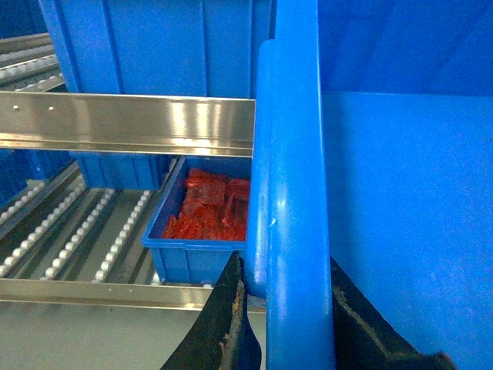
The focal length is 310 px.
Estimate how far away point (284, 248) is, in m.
0.075
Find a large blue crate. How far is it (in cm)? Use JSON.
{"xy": [155, 42], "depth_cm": 44.8}
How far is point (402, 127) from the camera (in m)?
0.279
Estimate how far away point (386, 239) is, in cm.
24.5
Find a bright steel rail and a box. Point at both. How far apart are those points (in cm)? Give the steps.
Bright steel rail: pixel (127, 124), depth ≈ 48.6 cm
Box: pixel (289, 200), depth ≈ 8.0 cm
Difference in the image plane ≈ 23.4 cm
Depth difference = 48.6 - 8.0 = 40.6 cm
Total distance = √(difference in the image plane² + depth difference²) = √(23.4² + 40.6²) = 46.9 cm
